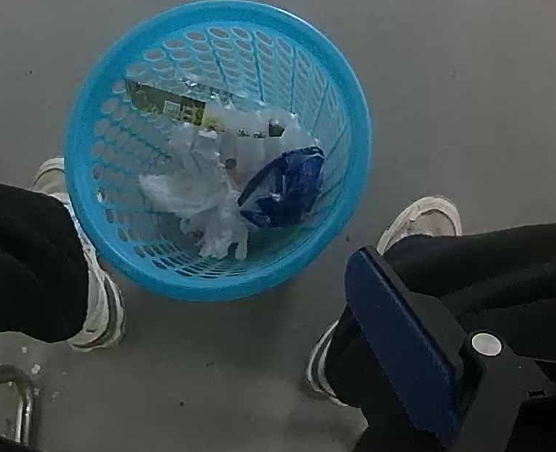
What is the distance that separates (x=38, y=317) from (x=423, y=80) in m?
0.58

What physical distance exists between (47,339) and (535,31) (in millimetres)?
822

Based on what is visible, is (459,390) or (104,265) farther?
(104,265)

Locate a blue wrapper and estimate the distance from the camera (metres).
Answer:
(282, 186), 0.484 metres

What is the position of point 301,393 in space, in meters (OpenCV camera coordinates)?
(0.041, 0.223, 0.572)

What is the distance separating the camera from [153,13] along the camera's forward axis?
632mm

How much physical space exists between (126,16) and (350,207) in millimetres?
523

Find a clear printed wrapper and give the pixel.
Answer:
(198, 109)

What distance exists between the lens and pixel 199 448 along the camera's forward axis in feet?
1.87

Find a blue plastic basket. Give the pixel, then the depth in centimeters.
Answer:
[99, 105], 38.5 centimeters

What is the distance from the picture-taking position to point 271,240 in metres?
0.52

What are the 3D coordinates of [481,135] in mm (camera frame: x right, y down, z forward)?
(297, -110, 586)

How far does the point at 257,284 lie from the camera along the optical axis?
346 millimetres

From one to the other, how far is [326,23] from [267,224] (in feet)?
1.09

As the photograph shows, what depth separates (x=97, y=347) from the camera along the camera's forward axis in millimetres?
588

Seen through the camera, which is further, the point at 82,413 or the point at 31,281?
the point at 82,413

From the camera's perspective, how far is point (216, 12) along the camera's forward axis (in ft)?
1.23

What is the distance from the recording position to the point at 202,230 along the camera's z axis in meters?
0.52

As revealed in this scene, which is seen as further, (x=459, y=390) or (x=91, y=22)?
(x=91, y=22)

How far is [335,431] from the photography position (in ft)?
1.85
